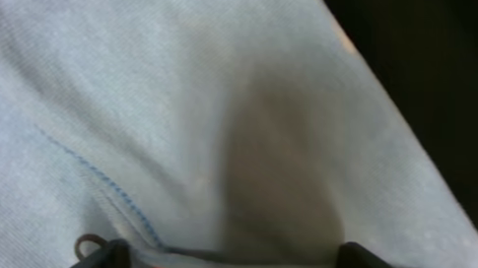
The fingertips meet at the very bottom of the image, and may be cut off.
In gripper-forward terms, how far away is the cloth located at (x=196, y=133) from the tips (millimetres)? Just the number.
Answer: 10
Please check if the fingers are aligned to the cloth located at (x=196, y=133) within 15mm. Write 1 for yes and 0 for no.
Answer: 0
